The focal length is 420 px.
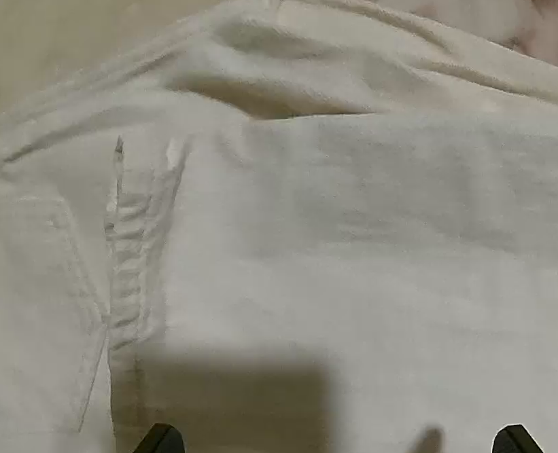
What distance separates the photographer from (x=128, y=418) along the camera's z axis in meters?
0.173

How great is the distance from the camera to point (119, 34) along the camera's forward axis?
215mm

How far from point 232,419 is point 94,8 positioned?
10.03 inches

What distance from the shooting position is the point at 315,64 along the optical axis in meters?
0.183

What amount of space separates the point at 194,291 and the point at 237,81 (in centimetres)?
9.9

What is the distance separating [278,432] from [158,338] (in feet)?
0.219

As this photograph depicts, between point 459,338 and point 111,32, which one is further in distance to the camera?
point 111,32

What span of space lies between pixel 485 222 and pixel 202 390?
139 millimetres

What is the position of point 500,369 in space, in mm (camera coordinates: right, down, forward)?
(90, 56, 145)

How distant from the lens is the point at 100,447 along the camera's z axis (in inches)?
6.96

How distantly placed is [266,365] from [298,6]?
176 millimetres

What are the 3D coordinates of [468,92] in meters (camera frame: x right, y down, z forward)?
(0.081, -0.064, 0.168)

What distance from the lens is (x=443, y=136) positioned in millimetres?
162

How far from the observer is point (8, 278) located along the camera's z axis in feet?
0.667

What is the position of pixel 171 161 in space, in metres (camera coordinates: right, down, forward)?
(-0.049, -0.031, 0.188)

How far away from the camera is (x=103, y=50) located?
0.215m

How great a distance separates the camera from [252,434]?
15.9cm

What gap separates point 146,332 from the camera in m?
0.178

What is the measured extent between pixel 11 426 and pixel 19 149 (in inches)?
6.31

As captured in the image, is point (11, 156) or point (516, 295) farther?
point (11, 156)
